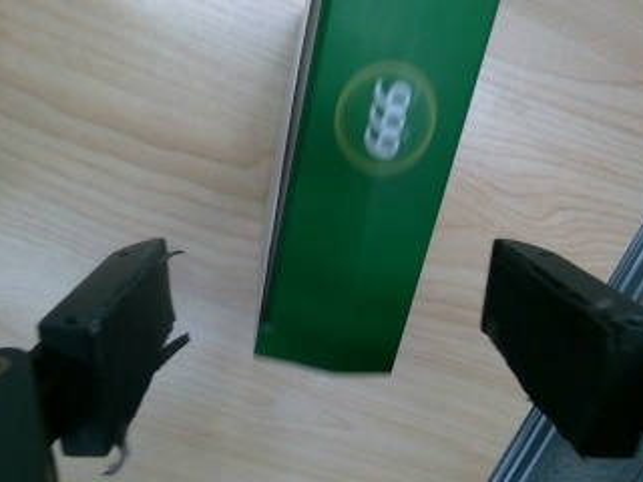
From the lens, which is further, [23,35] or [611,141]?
[611,141]

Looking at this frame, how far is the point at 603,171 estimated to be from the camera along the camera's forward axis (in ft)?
0.768

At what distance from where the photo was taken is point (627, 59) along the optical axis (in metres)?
0.219

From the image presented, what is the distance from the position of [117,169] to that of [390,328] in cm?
17.2

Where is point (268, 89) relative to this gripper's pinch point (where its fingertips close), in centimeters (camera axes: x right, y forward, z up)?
(-2.6, 8.7, 7.6)

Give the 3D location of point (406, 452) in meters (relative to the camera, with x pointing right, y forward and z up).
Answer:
(0.051, 0.269, -0.129)

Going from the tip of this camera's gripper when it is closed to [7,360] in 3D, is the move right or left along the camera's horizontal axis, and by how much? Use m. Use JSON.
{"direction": "left", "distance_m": 0.047}

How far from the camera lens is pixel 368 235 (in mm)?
72

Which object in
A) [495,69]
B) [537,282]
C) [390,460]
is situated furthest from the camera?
[390,460]

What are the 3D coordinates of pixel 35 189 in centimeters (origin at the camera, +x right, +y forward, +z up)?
(-13.6, 19.8, 2.4)

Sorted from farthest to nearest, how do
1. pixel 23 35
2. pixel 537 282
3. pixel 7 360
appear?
1. pixel 23 35
2. pixel 537 282
3. pixel 7 360

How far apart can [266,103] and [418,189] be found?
149 millimetres

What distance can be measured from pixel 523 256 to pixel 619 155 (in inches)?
7.44

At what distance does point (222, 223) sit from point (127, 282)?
143 mm

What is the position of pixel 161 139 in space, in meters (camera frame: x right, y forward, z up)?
(-0.075, 0.200, 0.048)

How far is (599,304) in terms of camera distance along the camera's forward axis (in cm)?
7.0

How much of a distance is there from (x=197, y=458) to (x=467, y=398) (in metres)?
0.162

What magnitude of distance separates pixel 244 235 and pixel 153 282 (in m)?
0.136

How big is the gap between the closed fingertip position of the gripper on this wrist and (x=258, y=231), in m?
0.111

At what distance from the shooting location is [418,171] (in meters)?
0.070

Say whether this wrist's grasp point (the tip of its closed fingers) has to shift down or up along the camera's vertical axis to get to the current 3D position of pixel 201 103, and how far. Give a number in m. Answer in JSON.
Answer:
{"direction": "up", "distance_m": 0.070}

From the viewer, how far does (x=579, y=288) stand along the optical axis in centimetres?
7.6

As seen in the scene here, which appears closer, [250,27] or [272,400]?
[250,27]

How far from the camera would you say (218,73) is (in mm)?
195

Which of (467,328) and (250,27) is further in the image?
(467,328)

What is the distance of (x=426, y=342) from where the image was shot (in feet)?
0.816

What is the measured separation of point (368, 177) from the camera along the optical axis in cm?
6.9
